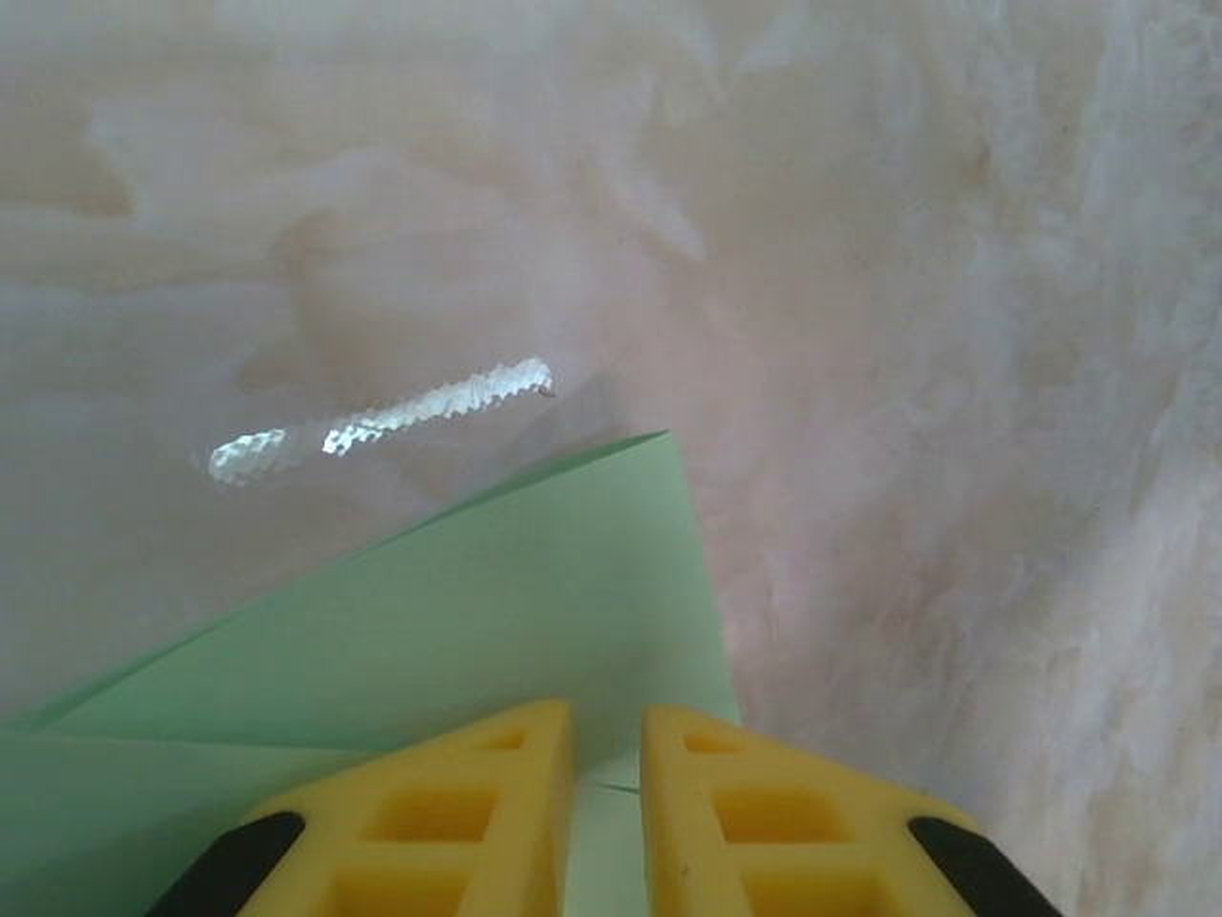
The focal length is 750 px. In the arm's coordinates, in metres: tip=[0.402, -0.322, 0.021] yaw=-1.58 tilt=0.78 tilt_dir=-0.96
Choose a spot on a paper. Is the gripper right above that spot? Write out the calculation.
Paper: pixel (478, 612)
Going straight down, the gripper lands at: (584, 729)
Offset right in the picture ~ -0.015 m
Offset up in the picture ~ 0.017 m
Picture right, in the arm's axes = (cos(yaw), sin(yaw)) = (cos(-1.58), sin(-1.58)) = (-0.009, -1.000)
Picture up, in the arm's axes = (-sin(yaw), cos(yaw)) = (1.000, -0.009)
Move = offset right * picture right + offset up * picture up = -0.015 * (-0.009, -1.000) + 0.017 * (1.000, -0.009) = (0.017, 0.015) m
Target = tip + move = (0.402, -0.322) + (0.017, 0.015) = (0.419, -0.307) m
Distance to move = sqrt(0.017**2 + 0.015**2) = 0.023 m
Lined up (within 0.02 m)? 0.023 >= 0.02, so no
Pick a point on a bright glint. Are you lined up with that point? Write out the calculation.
Bright glint: pixel (384, 417)
Going straight down, the gripper lands at: (584, 729)
Offset right in the picture ~ -0.026 m
Offset up in the picture ~ 0.039 m
Picture right, in the arm's axes = (cos(yaw), sin(yaw)) = (cos(-1.58), sin(-1.58)) = (-0.009, -1.000)
Picture up, in the arm's axes = (-sin(yaw), cos(yaw)) = (1.000, -0.009)
Move = offset right * picture right + offset up * picture up = -0.026 * (-0.009, -1.000) + 0.039 * (1.000, -0.009) = (0.039, 0.026) m
Target = tip + move = (0.402, -0.322) + (0.039, 0.026) = (0.441, -0.296) m
Distance to move = sqrt(0.039**2 + 0.026**2) = 0.047 m
Lined up (within 0.02 m)? 0.047 >= 0.02, so no
